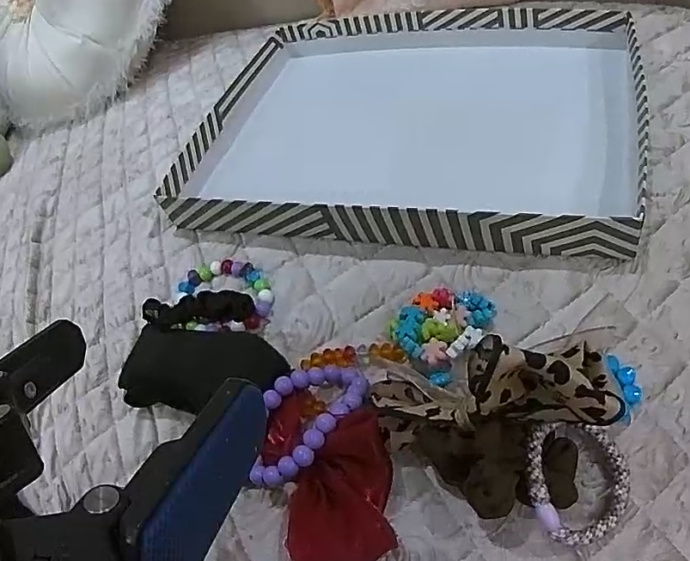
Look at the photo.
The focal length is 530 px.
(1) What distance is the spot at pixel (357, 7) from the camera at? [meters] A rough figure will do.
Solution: 0.53 meters
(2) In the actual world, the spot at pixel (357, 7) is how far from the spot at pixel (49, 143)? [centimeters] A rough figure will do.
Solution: 44 centimeters
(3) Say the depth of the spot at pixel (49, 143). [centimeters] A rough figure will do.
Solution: 61 centimeters
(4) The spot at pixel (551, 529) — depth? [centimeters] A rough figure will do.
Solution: 18 centimeters
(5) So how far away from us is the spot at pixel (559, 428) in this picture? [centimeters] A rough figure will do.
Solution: 22 centimeters
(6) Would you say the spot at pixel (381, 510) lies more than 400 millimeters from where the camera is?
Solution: no
